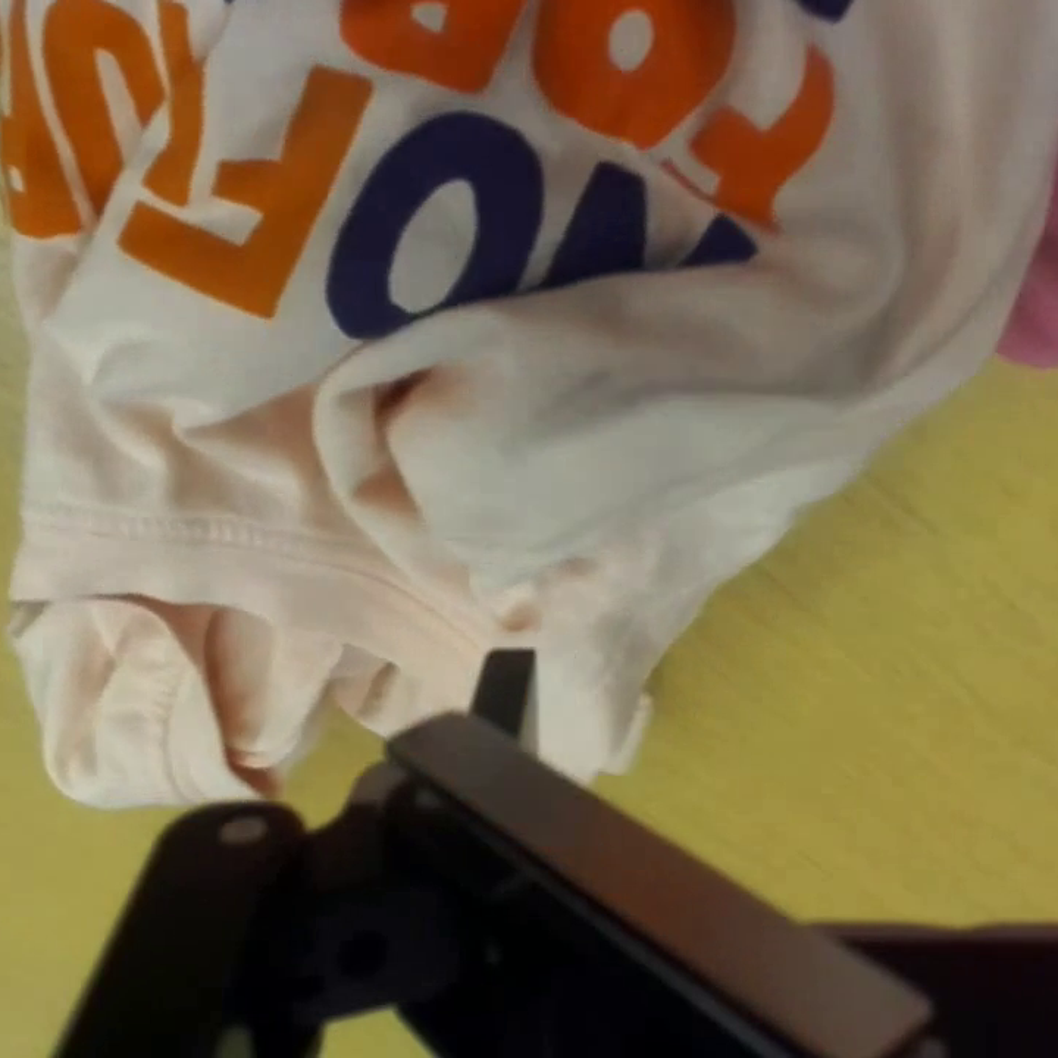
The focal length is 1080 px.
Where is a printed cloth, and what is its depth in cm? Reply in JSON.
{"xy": [565, 384], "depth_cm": 16.7}
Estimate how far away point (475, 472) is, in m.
0.184
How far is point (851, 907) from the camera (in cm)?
34.1
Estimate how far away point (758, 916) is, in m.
0.087
